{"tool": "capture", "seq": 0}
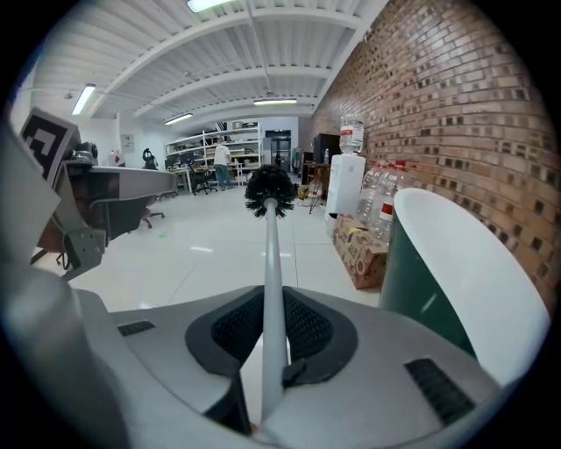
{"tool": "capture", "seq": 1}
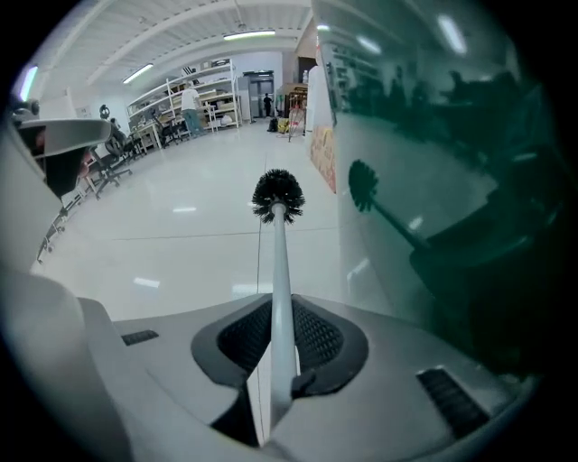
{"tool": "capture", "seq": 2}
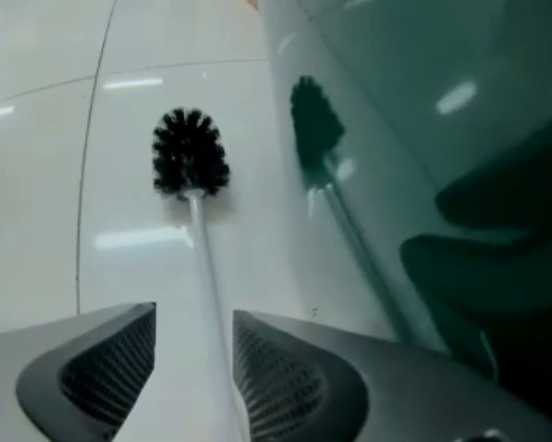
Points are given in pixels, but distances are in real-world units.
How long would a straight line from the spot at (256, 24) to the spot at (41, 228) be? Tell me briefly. Best guess: 0.59 m.
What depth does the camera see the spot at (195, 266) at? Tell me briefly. I'd say 0.22 m.
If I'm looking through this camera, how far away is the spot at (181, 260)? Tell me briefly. Somewhere near 0.21 m.
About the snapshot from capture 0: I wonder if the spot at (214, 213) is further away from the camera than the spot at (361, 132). Yes.
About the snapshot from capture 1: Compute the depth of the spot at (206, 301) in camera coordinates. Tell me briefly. 0.31 m or so.
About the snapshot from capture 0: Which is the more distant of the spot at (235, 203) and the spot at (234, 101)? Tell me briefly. My answer is the spot at (234, 101).
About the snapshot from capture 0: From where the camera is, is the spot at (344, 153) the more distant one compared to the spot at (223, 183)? No.
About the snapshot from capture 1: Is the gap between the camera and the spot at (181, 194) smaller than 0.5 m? No.
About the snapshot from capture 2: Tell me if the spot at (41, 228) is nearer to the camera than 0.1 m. No.
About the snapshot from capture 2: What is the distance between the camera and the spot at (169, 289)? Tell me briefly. Close to 0.20 m.
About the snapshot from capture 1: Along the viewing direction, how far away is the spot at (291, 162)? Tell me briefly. It's roughly 1.04 m from the lens.
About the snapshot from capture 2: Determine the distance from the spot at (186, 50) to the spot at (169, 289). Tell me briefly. Somewhere around 0.40 m.
